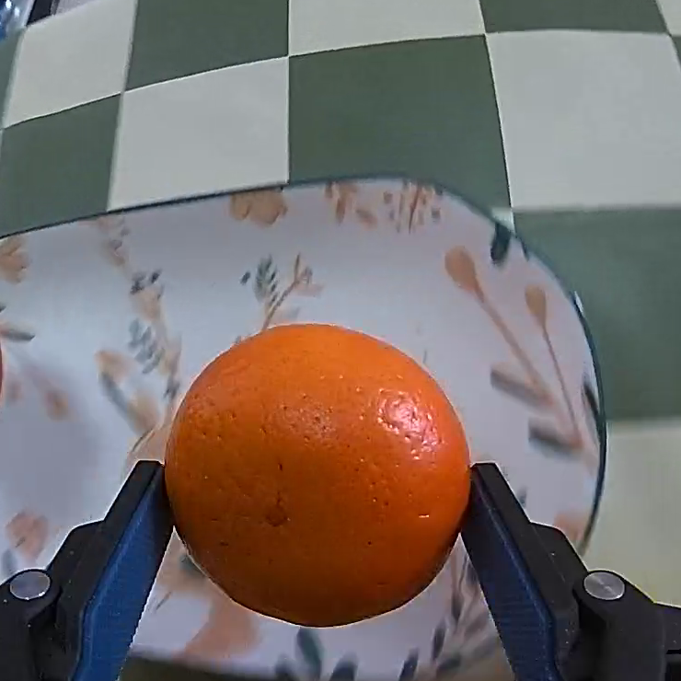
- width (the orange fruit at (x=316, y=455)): 0.056 metres
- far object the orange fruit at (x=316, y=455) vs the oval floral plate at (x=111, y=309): The oval floral plate
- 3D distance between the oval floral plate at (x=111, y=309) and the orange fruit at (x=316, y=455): 0.137 metres
